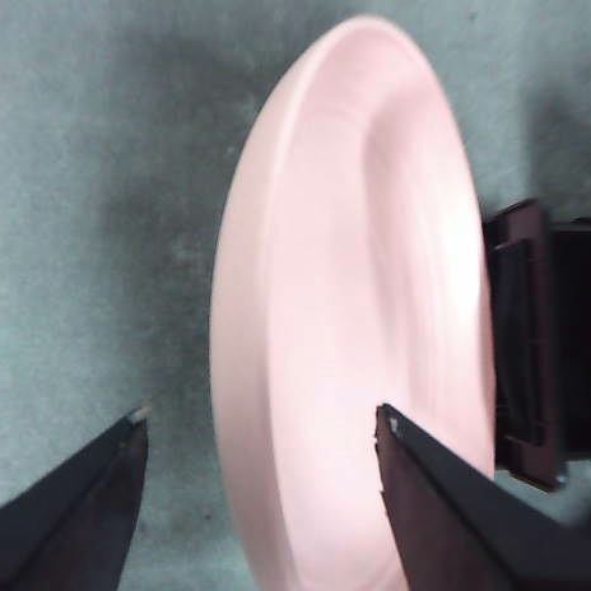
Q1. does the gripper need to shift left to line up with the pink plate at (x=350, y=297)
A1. no

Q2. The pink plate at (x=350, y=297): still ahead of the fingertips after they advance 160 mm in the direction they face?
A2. no

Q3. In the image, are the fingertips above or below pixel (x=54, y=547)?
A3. above

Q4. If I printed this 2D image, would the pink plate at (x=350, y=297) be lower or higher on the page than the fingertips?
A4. higher

